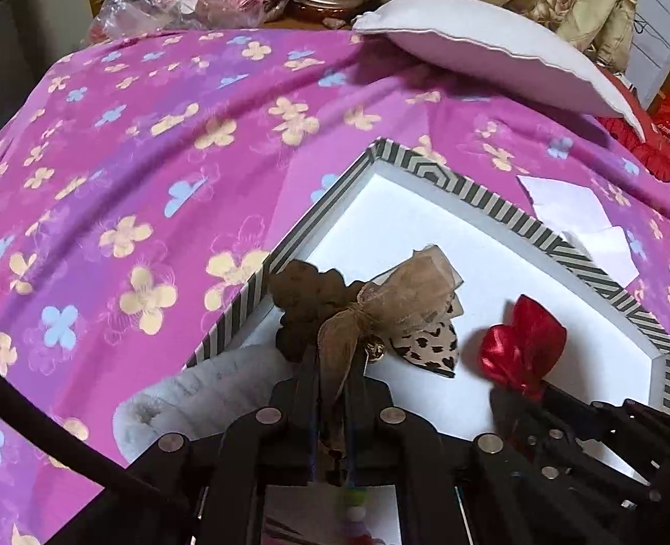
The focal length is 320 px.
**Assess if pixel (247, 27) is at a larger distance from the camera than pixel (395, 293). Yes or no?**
yes

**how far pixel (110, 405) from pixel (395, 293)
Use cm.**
Straight line: 17.1 cm.

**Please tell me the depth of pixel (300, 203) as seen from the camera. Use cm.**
Around 21.6 cm.

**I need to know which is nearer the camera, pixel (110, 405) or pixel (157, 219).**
Pixel (110, 405), by the look of it.

